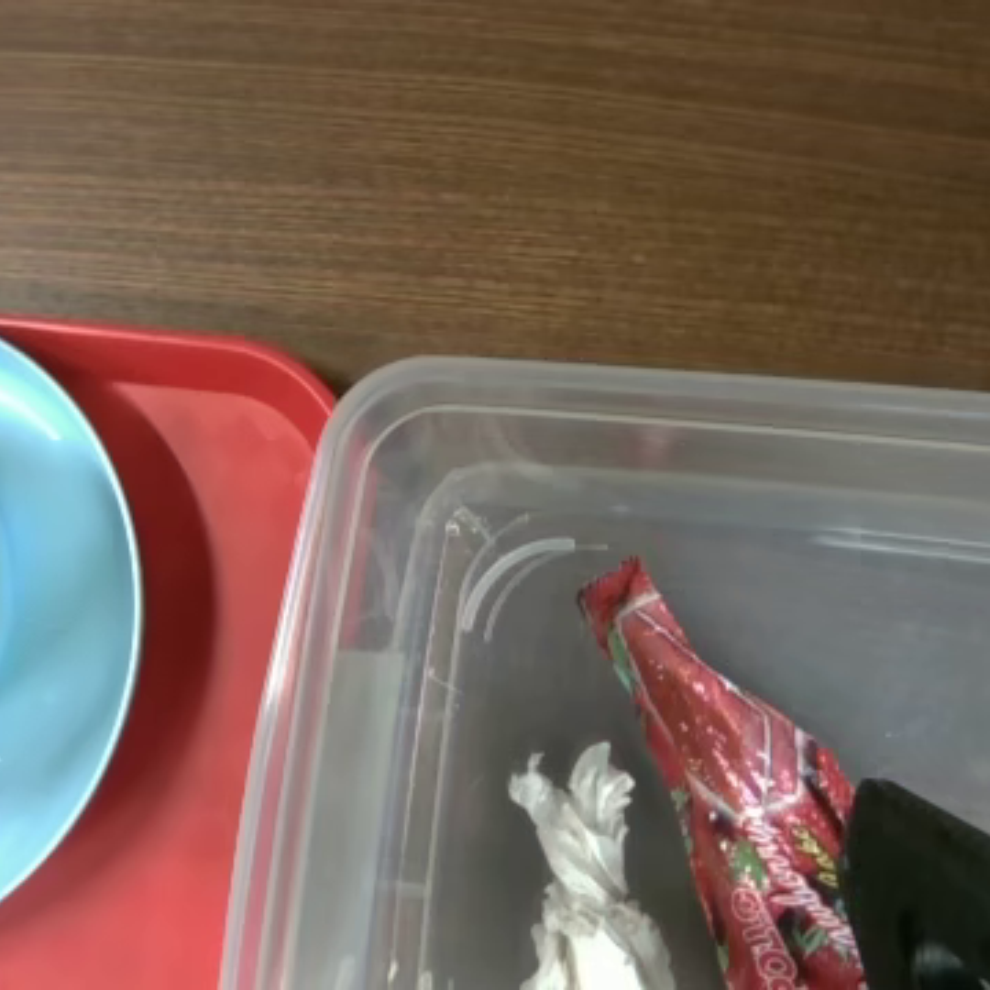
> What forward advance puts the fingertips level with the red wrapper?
approximately 9.4 cm
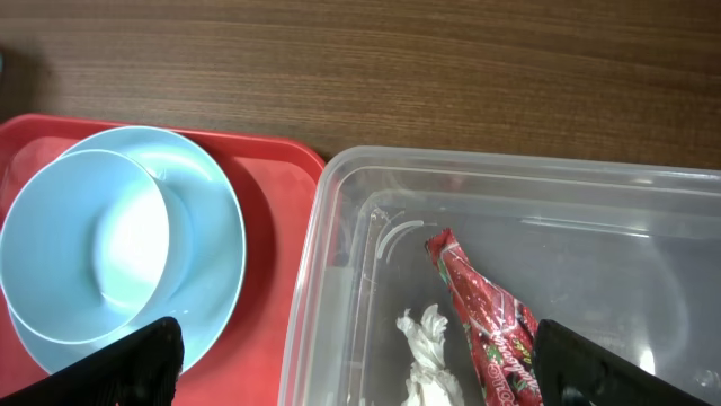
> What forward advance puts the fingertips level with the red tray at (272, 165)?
approximately 18.1 cm
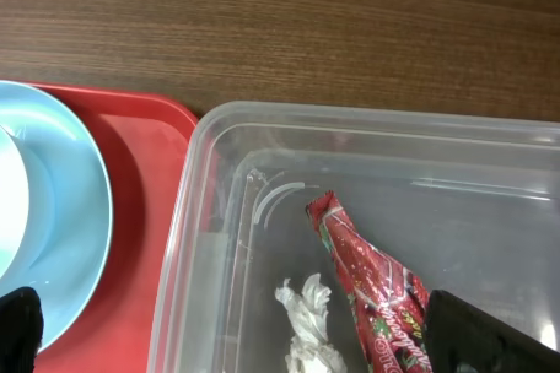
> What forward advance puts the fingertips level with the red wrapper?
approximately 9.4 cm
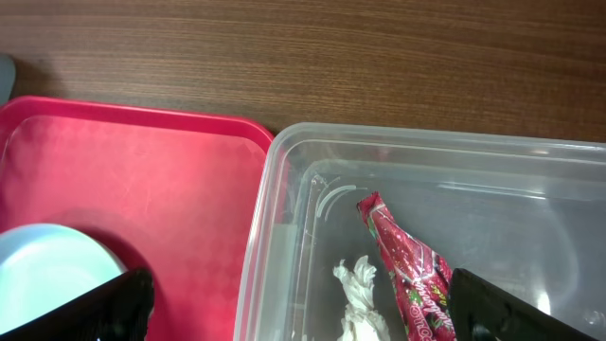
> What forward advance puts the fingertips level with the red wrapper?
approximately 9.3 cm
